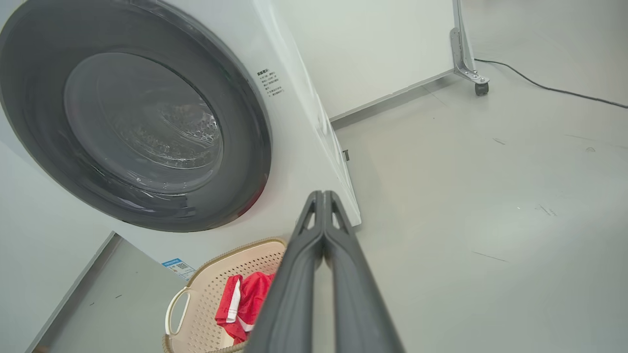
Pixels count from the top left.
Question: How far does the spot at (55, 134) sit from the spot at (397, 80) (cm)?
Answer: approx. 101.6 cm

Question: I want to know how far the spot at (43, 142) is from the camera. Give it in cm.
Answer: approx. 40.2 cm

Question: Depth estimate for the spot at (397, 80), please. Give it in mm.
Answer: approx. 956 mm

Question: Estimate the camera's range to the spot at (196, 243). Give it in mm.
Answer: approx. 597 mm

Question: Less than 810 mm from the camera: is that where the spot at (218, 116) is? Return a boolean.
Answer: true

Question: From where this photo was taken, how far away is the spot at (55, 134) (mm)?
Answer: approx. 407 mm

